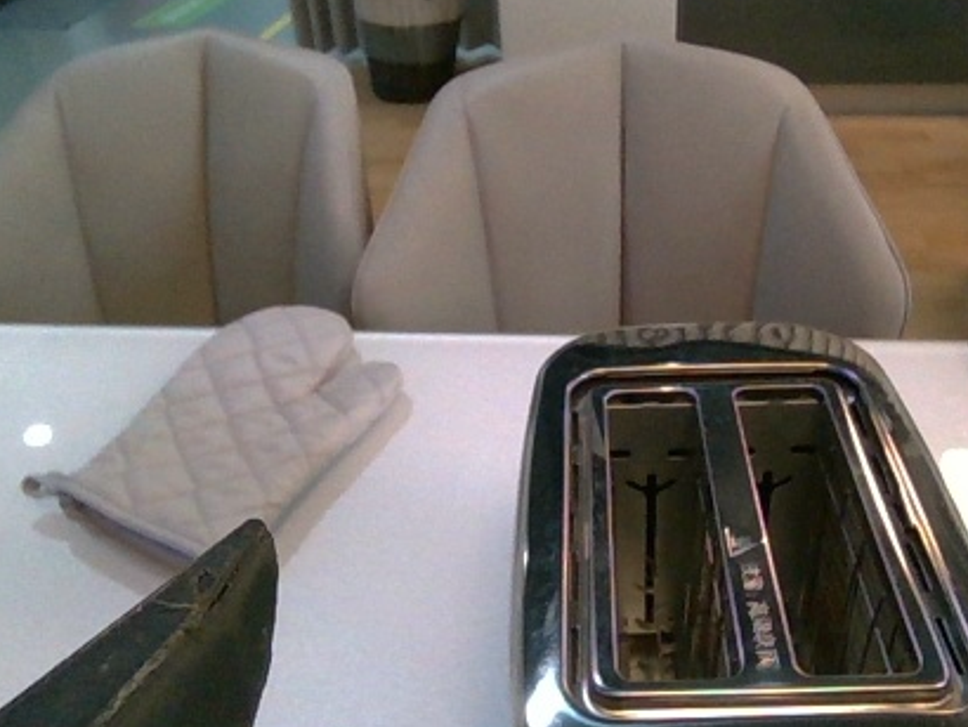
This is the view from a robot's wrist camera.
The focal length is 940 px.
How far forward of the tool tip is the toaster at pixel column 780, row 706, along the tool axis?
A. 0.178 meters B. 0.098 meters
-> B.
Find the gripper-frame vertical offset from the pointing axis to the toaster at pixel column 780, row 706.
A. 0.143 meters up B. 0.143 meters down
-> B.
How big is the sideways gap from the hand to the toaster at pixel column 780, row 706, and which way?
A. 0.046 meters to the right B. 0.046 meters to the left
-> A.
